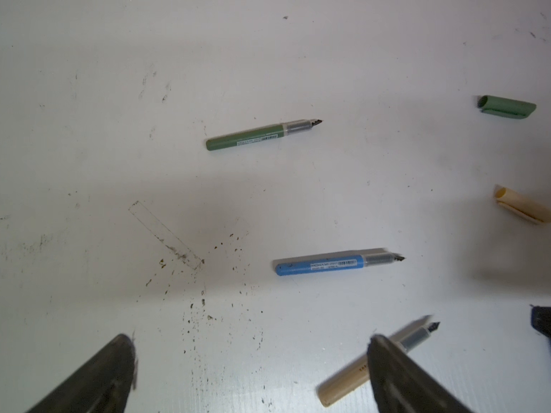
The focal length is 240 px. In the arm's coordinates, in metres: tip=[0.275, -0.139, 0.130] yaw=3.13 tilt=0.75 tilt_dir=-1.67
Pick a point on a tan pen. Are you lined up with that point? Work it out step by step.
Tan pen: pixel (341, 385)
Going straight down, the gripper lands at: (238, 315)
Gap right in the picture ~ 0.087 m
Gap up in the picture ~ -0.052 m
Picture right, in the arm's axes = (cos(yaw), sin(yaw)) = (cos(3.13), sin(3.13)) = (-1.000, 0.012)
Picture up, in the arm's axes = (-sin(yaw), cos(yaw)) = (-0.012, -1.000)
Move = gap right * picture right + gap up * picture up = 0.087 * (-1.000, 0.012) + (-0.052) * (-0.012, -1.000) = (-0.086, 0.053) m
New position = tip + move = (0.275, -0.139) + (-0.086, 0.053) = (0.189, -0.086) m
Length of the move = sqrt((-0.086)**2 + 0.053**2) = 0.101 m
Lined up (within 0.02 m)? 0.101 >= 0.02, so no
